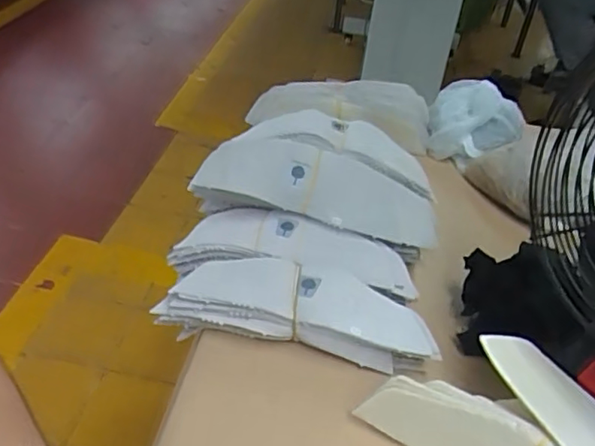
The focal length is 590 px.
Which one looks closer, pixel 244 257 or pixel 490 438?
pixel 490 438

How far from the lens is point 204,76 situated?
8.149 ft

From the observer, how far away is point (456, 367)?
0.48 meters

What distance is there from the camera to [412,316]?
47.0cm

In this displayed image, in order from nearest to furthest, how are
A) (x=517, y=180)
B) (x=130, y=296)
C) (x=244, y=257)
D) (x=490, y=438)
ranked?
1. (x=490, y=438)
2. (x=244, y=257)
3. (x=517, y=180)
4. (x=130, y=296)

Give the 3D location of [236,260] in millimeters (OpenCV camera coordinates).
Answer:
(-51, 31, 494)

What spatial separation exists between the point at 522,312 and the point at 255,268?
0.23 meters

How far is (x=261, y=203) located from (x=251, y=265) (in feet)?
0.19

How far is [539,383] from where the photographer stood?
0.39 m

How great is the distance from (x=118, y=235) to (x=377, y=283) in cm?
129.7

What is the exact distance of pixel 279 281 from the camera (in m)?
0.47

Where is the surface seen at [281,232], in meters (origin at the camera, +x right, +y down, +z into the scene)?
(-0.014, 0.008, 0.505)

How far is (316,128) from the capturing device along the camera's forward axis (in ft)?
1.81

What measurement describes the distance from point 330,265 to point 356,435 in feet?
0.43

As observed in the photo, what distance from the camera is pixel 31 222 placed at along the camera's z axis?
6.736 ft

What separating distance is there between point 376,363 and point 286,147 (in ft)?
0.64

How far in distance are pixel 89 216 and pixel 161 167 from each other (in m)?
0.37

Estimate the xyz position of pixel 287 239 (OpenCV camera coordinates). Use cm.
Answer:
(-0.9, 1.4, 50.0)

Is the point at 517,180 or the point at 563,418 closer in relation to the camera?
the point at 563,418

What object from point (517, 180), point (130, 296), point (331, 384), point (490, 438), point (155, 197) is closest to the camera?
point (490, 438)

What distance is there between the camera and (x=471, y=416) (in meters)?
0.38

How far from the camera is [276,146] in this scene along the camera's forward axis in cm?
51.4

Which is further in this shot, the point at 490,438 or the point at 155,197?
the point at 155,197
